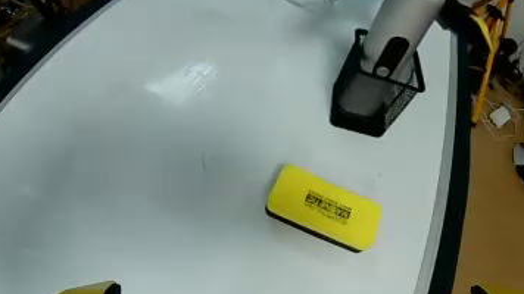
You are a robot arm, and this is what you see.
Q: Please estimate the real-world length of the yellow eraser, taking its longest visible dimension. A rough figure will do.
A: 4 inches
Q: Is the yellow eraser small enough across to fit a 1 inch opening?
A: Nope
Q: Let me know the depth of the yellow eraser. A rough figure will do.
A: 11 inches
